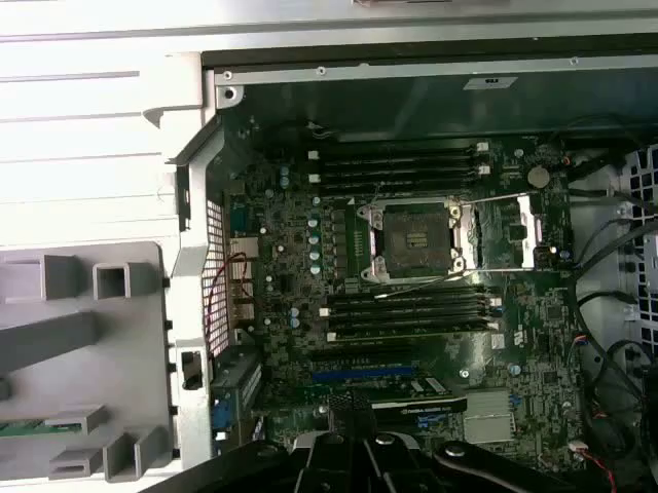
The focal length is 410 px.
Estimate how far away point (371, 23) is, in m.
0.392
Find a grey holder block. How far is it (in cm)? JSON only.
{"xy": [129, 279], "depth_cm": 33.5}
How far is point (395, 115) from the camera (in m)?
0.300
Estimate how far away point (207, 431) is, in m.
0.209
